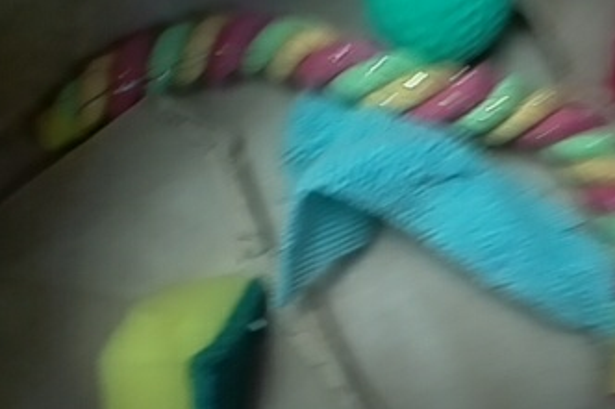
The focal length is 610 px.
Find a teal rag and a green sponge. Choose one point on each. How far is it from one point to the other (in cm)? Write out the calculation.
Teal rag: at (367, 167), depth ≈ 14.4 cm
Green sponge: at (178, 365), depth ≈ 14.1 cm
Gap in the image plane ≈ 6.4 cm
Depth gap = 14.4 - 14.1 = 0.3 cm
Distance = sqrt(gap in the image plane^2 + depth gap^2) = sqrt(6.4^2 + 0.3^2) = 6.4 cm
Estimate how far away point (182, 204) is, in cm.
17.9
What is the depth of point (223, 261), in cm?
18.0
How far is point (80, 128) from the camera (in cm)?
17.2
